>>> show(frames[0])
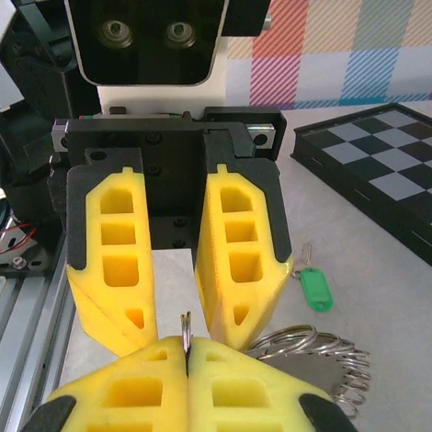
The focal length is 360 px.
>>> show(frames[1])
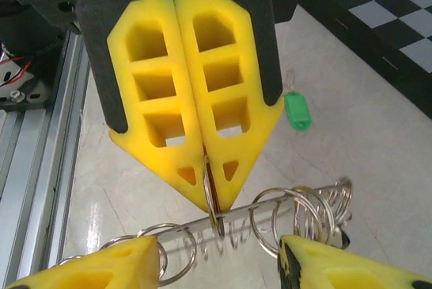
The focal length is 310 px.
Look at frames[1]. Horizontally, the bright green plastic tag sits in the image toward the right.
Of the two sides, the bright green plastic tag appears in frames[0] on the right.
